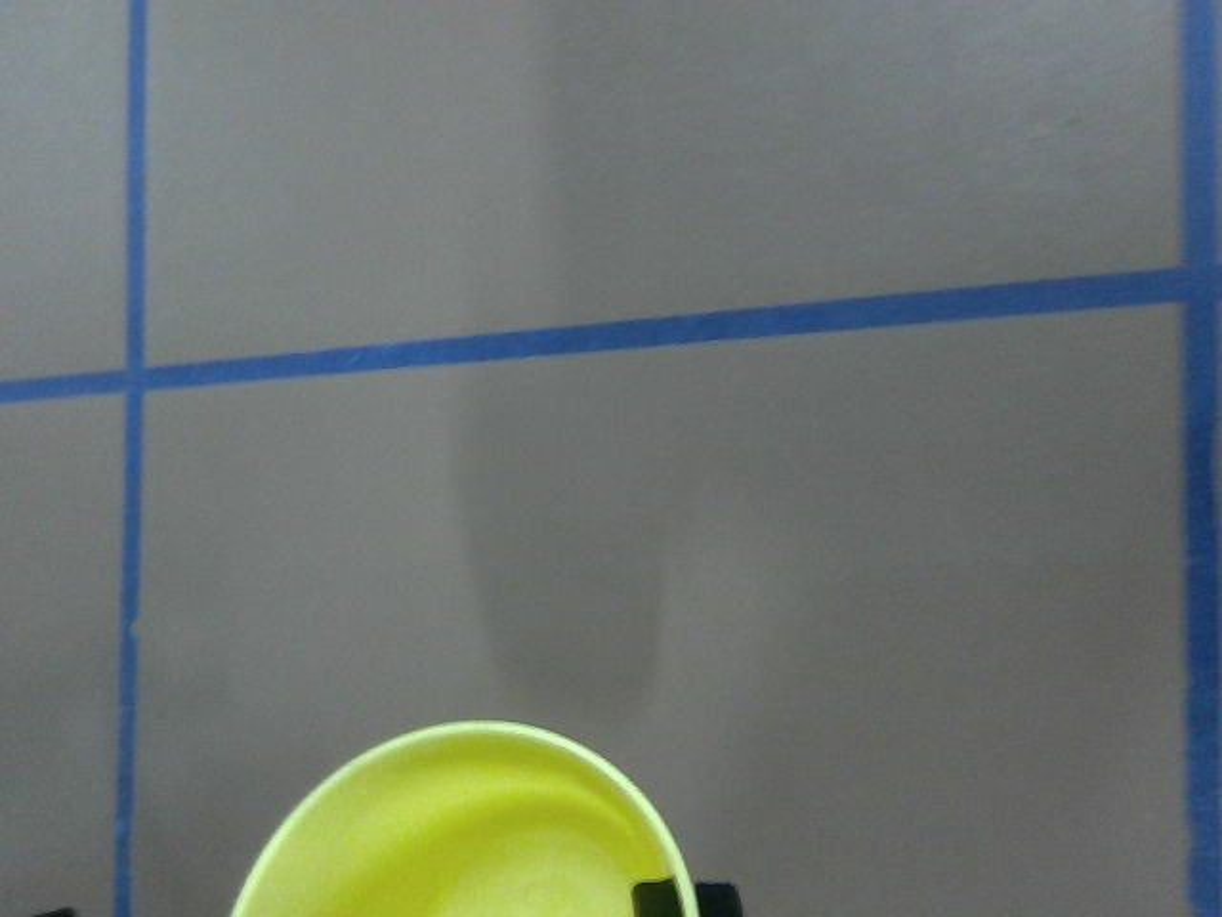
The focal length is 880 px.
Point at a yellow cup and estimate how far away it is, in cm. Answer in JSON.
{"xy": [461, 820], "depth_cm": 19.3}
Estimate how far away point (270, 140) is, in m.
0.361
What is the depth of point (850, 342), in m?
0.286
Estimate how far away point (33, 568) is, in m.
0.393
